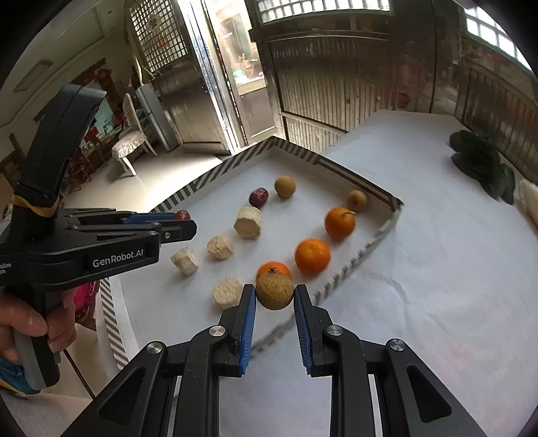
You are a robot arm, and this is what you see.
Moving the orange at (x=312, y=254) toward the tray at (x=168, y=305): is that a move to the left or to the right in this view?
left
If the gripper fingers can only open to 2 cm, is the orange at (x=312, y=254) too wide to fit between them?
yes
